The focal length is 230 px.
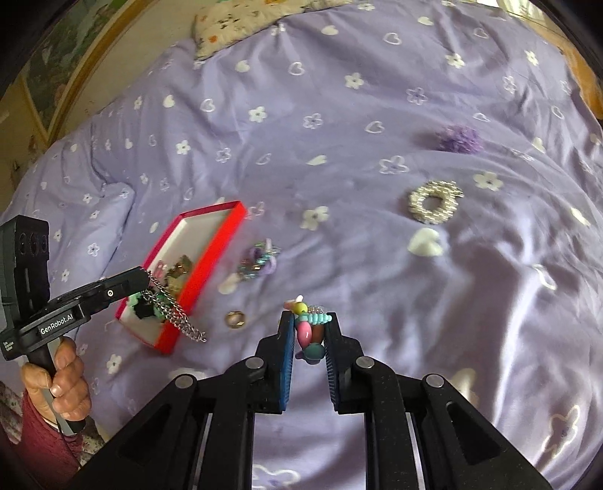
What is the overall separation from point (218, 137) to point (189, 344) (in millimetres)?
509

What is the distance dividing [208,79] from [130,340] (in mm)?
623

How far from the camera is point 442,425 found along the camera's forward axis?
0.045 metres

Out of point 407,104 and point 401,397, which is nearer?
point 401,397

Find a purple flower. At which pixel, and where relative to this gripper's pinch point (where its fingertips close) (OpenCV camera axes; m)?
[458,138], offset (0.234, -0.221, 0.136)

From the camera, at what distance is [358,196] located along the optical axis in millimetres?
297

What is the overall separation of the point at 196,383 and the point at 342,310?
15.8 cm

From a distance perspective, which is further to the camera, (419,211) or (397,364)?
(419,211)

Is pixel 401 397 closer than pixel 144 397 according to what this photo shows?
Yes

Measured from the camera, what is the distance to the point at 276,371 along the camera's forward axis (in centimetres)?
7.6

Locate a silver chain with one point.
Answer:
(177, 309)

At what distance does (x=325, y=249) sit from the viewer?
266mm

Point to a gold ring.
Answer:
(236,319)

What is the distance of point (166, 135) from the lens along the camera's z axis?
51.2 centimetres

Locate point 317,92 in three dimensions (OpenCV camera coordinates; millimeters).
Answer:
(27, -385, 438)

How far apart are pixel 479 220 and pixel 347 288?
163mm

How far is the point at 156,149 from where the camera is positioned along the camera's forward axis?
0.546 m

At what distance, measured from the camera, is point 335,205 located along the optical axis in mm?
304

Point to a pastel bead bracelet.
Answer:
[307, 328]

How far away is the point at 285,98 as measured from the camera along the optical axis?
0.459m

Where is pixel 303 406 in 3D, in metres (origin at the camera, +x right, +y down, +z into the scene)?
(-0.002, 0.111, 0.149)
